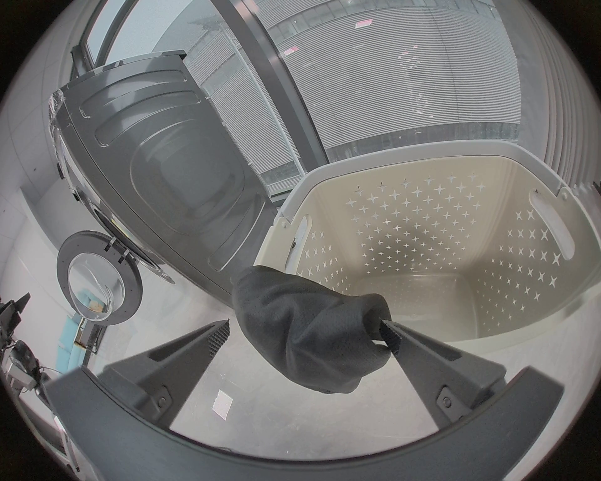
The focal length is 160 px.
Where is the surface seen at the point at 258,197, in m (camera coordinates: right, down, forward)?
(-0.138, -0.140, 0.515)

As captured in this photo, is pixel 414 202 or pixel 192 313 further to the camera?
pixel 192 313

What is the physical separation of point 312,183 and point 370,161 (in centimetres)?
10.1

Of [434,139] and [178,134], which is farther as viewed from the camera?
[434,139]

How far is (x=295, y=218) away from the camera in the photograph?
9.15 inches

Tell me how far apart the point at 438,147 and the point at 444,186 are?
67mm

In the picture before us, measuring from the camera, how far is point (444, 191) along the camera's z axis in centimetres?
21.3

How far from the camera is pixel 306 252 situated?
25.5 centimetres

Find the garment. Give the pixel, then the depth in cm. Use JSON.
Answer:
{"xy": [306, 332], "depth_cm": 8.1}

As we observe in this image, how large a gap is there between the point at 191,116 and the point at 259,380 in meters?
0.741

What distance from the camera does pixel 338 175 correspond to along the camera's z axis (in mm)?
258

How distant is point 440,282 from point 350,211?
12.86 inches

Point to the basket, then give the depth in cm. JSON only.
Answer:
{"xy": [438, 154], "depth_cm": 18.0}

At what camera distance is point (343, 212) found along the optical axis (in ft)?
1.004

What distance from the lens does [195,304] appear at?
0.731m

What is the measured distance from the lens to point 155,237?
0.250 m

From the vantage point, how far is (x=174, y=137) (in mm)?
275

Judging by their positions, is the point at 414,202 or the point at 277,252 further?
the point at 414,202

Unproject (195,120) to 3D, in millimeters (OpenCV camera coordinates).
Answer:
(-273, -309, 315)
